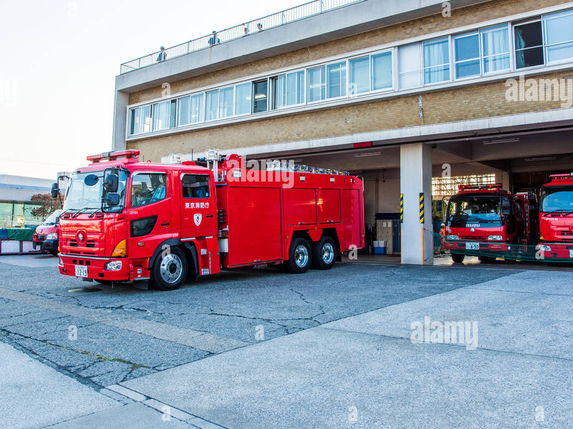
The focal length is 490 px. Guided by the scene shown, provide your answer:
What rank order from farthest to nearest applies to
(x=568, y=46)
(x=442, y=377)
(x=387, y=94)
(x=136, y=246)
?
(x=387, y=94) → (x=568, y=46) → (x=136, y=246) → (x=442, y=377)

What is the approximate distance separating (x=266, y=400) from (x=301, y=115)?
14.1m

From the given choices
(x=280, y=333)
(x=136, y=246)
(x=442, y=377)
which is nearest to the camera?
(x=442, y=377)

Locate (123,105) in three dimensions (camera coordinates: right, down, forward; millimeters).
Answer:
(-7984, -5334, 23298)

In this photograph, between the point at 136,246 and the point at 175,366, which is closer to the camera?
the point at 175,366

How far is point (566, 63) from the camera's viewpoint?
41.8ft

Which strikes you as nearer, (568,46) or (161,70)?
(568,46)

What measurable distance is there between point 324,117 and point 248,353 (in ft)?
40.5

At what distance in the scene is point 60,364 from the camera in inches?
197

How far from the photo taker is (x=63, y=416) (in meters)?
3.65

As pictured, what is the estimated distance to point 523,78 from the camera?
1334 cm

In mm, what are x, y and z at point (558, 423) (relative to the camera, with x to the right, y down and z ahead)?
(1882, 1449, 3550)

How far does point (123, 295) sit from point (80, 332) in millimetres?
3209

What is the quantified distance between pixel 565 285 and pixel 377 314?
5.31 m

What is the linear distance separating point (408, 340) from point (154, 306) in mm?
4343

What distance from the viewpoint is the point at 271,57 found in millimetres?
18128

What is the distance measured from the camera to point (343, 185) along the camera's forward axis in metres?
15.1

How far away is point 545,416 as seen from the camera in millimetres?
3656

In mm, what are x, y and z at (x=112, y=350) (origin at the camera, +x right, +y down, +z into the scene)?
(-1995, 1561, 5537)

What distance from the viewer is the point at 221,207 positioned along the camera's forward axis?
1129cm

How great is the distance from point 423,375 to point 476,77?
11420mm

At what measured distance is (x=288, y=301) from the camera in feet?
29.1

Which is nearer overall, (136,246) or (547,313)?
(547,313)
